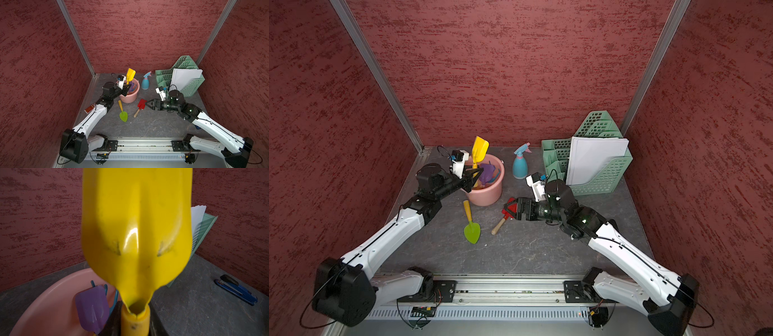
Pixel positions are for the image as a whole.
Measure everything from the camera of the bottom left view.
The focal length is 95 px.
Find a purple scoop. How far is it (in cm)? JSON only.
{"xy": [93, 307], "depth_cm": 22.7}
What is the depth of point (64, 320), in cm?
22.9
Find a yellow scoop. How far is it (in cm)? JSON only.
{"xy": [137, 225], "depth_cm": 5.5}
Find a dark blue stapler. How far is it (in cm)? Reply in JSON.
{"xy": [235, 289], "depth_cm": 46.8}
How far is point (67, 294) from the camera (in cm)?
22.2
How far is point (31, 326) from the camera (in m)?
0.154
